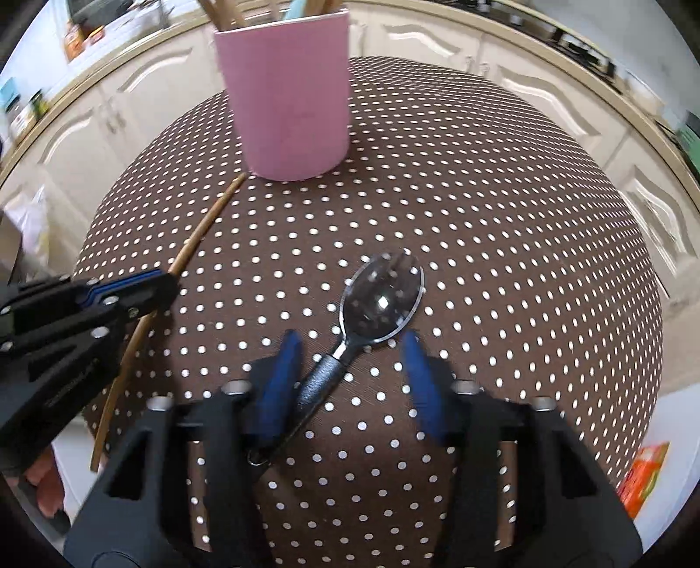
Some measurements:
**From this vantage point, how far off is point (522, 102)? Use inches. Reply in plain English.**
The distance between the lens and point (522, 102) is 9.8 inches.

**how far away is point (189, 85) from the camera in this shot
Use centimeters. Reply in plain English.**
From the lens, point (189, 85) is about 65.0 centimeters away.

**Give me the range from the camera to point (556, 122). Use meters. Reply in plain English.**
Looking through the camera, point (556, 122) is about 0.364 meters away.

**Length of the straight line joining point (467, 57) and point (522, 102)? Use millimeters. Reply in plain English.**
Measured point to point, point (467, 57) and point (522, 102) are 309 millimeters apart.

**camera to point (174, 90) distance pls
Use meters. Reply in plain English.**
Along the camera's viewing axis, point (174, 90) is 0.619 meters out.

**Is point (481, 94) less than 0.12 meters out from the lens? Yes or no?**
No.

